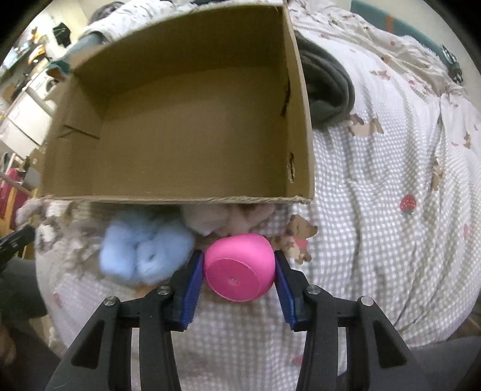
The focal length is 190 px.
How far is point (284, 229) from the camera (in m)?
0.145
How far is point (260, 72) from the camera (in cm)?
16.9
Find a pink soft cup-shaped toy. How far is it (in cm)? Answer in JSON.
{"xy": [240, 268], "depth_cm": 10.1}
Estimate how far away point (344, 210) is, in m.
0.156
